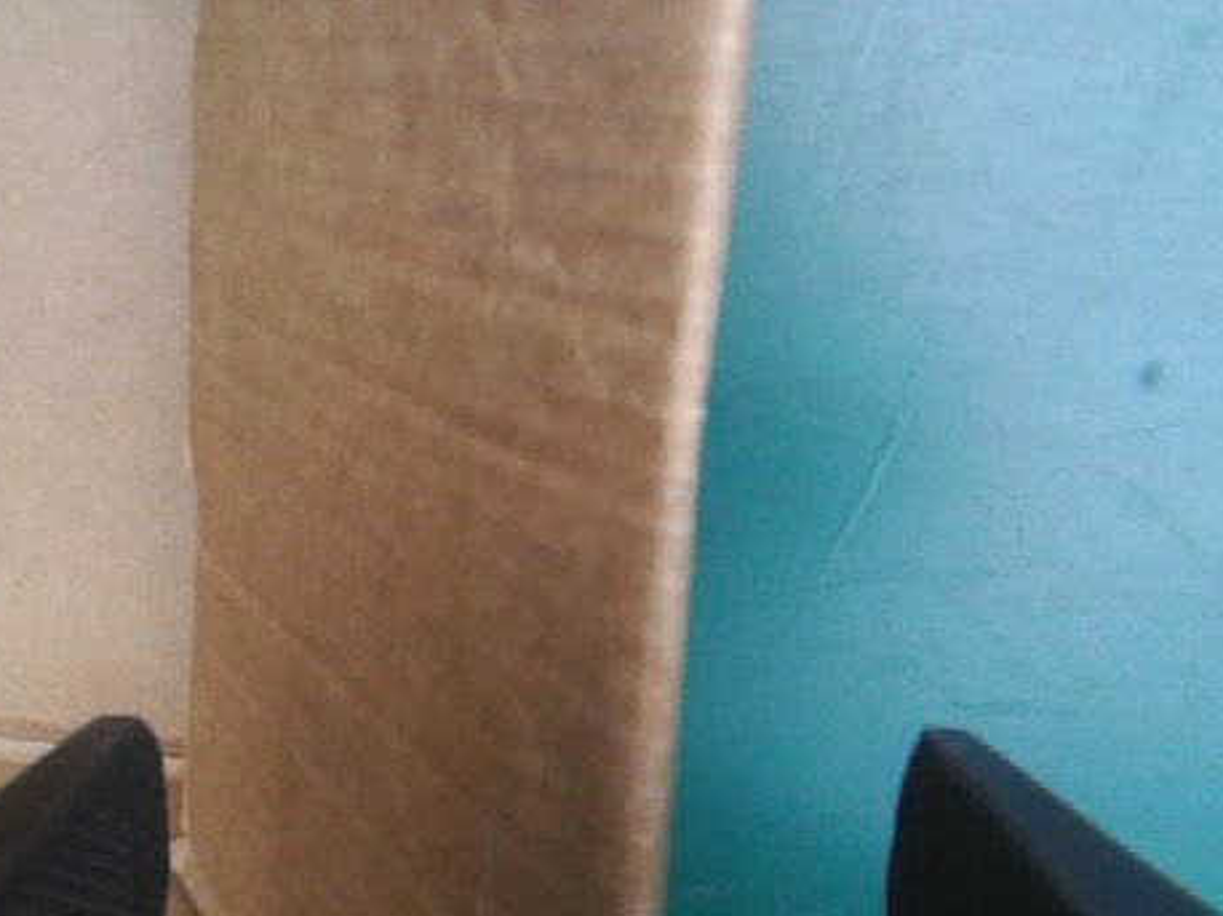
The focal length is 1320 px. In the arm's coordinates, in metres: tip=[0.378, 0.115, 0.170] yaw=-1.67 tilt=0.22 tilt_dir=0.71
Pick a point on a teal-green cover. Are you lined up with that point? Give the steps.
Teal-green cover: at (1037, 479)
Where the gripper would land: (613, 557)
Error right in the image ≈ 0.063 m
Error up in the image ≈ 0.016 m
Image right, in the arm's axes = (cos(yaw), sin(yaw)) = (cos(-1.67), sin(-1.67)) = (-0.099, -0.995)
Image up, in the arm's axes = (-sin(yaw), cos(yaw)) = (0.995, -0.099)
Move = error right × image right + error up × image up = 0.063 × (-0.099, -0.995) + 0.016 × (0.995, -0.099) = (0.010, -0.064) m
Target = tip + move = (0.378, 0.115) + (0.010, -0.064) = (0.388, 0.051) m
Length of the move = √(0.010² + (-0.064)²) = 0.065 m
Lined up (within 0.02 m)? 0.065 ≥ 0.02, so no
